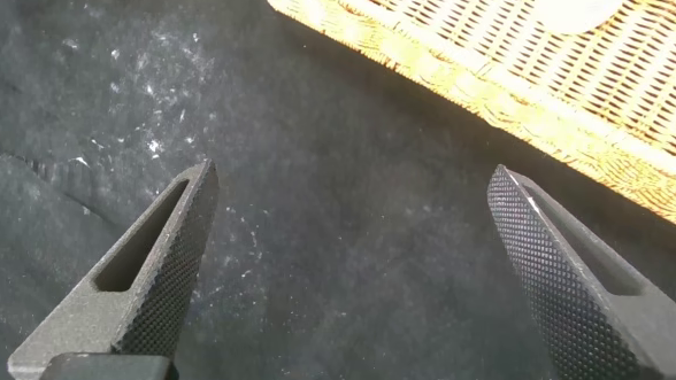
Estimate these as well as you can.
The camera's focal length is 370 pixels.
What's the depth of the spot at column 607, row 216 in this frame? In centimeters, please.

25.7 centimeters

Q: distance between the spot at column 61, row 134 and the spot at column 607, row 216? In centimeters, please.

43.3 centimeters

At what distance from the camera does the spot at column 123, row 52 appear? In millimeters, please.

315 millimeters

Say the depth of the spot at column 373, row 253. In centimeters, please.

27.5 centimeters

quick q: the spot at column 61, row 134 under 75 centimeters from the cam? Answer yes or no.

yes

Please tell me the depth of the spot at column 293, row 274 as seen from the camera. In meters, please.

0.281 meters

